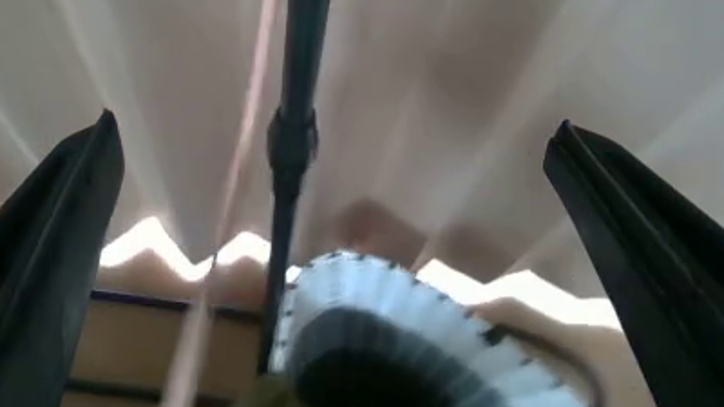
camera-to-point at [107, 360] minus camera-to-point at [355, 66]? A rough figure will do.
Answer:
~37 cm
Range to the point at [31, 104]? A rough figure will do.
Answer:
~63 cm
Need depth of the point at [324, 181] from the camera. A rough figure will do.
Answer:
~86 cm
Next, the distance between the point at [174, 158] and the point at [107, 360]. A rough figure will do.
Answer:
~43 cm
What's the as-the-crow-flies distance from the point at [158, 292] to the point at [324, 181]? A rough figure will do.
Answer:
~42 cm
